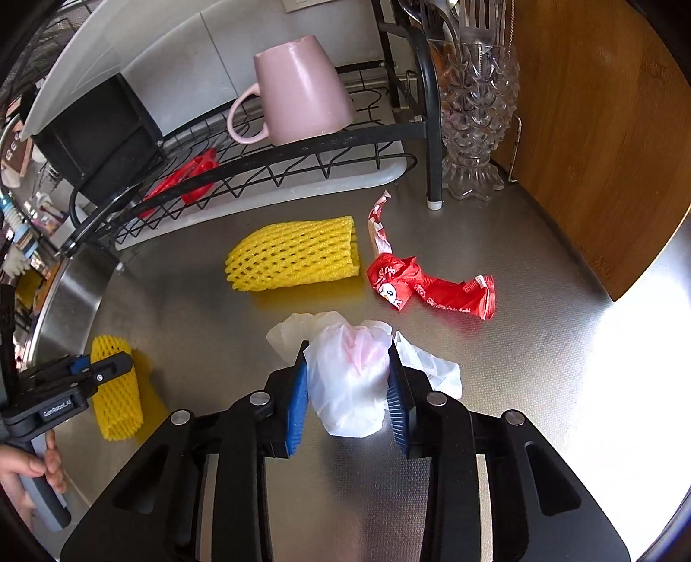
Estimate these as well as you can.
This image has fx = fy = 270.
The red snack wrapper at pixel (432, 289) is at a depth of 152 mm.
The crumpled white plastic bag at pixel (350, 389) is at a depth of 98 mm.
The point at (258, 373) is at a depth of 155 mm.
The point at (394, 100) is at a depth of 275 mm.
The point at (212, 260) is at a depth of 221 mm.
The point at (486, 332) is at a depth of 136 mm.
